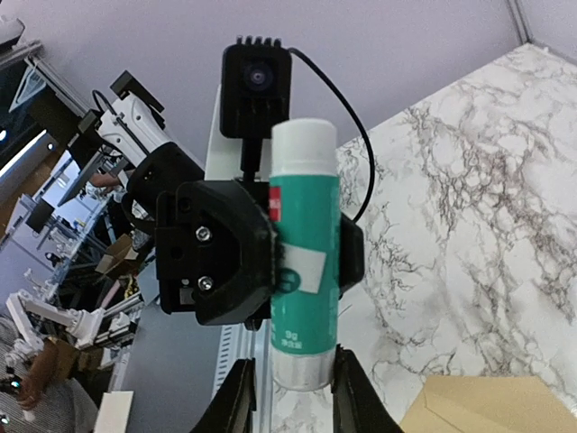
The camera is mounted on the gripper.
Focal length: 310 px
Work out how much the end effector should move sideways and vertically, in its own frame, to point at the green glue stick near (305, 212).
Move 5 mm to the right and 55 mm up.
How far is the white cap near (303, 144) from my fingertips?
71 mm, roughly.
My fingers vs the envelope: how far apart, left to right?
From here, 174 mm to the right.
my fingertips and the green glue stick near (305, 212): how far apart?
55 mm.
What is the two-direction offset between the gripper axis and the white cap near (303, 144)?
Aligning the claw with the white cap near (303, 144) in the end effector's frame takes 5 mm to the right and 70 mm up.
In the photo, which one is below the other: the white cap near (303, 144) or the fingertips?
The fingertips appear below the white cap near (303, 144) in the photo.
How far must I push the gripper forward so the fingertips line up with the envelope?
71 mm along the approach axis.
